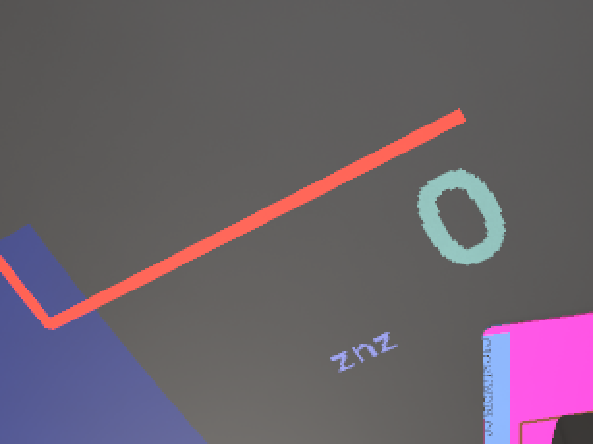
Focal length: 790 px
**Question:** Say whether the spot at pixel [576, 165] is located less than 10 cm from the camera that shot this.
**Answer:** No

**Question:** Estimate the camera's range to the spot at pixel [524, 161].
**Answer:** 20.2 cm

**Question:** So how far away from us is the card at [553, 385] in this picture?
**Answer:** 23.5 cm

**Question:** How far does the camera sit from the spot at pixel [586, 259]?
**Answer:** 21.5 cm

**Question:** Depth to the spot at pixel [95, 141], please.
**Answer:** 20.5 cm

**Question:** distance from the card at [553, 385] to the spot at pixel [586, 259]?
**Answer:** 4.5 cm

